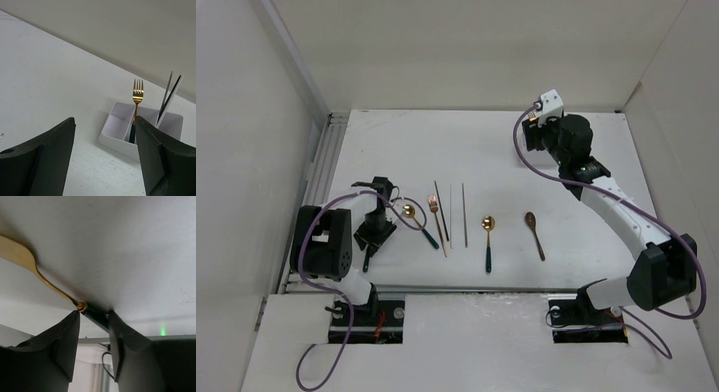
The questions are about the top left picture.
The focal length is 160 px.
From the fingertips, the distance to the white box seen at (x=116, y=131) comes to 12 inches.
